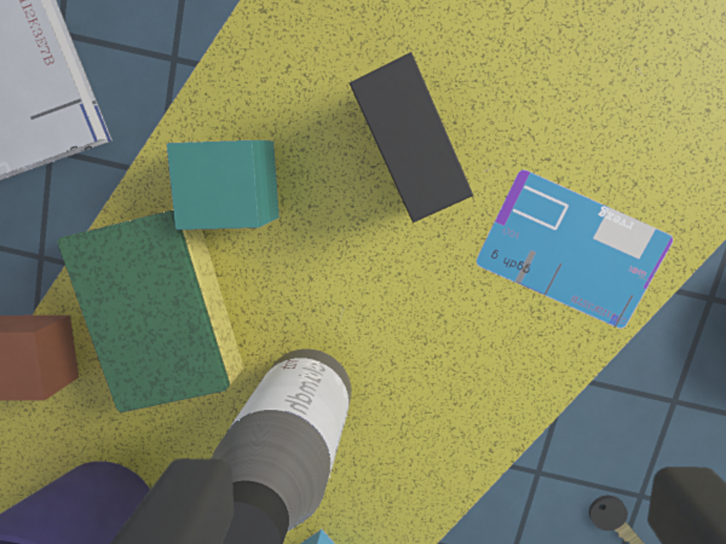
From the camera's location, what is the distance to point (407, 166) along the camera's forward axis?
0.24m

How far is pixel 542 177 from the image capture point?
0.29 metres

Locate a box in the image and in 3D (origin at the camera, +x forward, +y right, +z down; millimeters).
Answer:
[412,137], at (238, 20, -55)

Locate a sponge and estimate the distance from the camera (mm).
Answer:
(153,311), 294 mm

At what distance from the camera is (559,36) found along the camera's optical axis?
0.28 metres

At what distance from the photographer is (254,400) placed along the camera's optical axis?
0.26 metres

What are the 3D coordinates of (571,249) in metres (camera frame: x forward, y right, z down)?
(0.296, 0.107, -0.011)

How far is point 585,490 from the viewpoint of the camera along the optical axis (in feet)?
1.06

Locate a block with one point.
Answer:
(223,184)

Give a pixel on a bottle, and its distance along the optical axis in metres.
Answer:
(281,456), 0.225 metres

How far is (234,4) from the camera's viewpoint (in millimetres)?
288

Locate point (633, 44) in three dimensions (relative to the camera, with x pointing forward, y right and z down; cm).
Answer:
(27.3, 12.9, -10.9)

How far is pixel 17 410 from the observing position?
34.8 cm

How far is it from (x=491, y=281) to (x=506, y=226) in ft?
0.10

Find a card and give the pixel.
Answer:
(572, 249)

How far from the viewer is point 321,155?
29.9cm

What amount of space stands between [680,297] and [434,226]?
0.434 ft

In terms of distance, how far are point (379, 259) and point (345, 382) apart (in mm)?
68

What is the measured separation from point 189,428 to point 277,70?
0.669 ft
